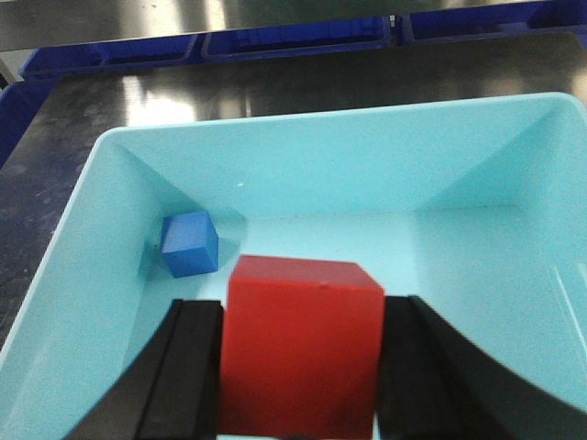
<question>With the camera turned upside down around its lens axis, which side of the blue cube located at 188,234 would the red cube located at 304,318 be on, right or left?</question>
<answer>left</answer>
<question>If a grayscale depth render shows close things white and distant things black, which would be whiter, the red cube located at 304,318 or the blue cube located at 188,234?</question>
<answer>the red cube</answer>
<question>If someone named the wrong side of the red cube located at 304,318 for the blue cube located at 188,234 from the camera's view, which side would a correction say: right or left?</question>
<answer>left</answer>
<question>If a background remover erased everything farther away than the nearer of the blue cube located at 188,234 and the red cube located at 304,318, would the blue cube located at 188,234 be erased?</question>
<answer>yes</answer>
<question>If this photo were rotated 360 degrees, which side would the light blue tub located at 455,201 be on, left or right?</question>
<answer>right</answer>
